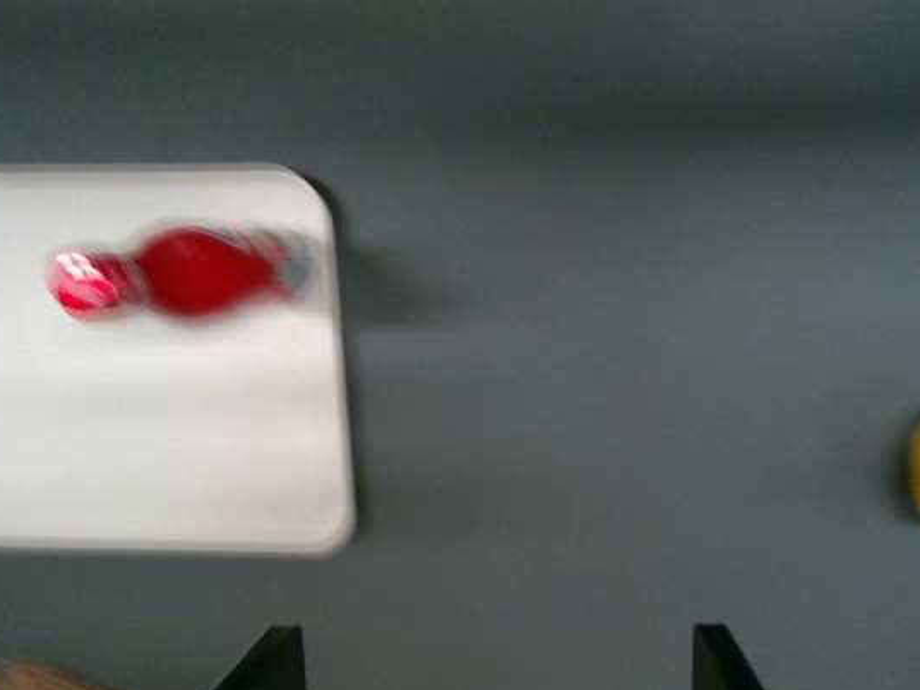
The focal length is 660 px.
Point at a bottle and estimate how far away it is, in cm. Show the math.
Position in the image: (191, 273)
Edges: (177, 228), (178, 316)
Size in the image = sqrt((178 - 177)^2 + (316 - 228)^2) = 88 px
Physical size ≈ 4.2 cm
Depth = focal length * physical size / size in the image = 660 * 4.2 / 88 = 31.5 cm
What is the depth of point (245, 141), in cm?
41.7
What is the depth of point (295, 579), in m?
0.497
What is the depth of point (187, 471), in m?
0.474
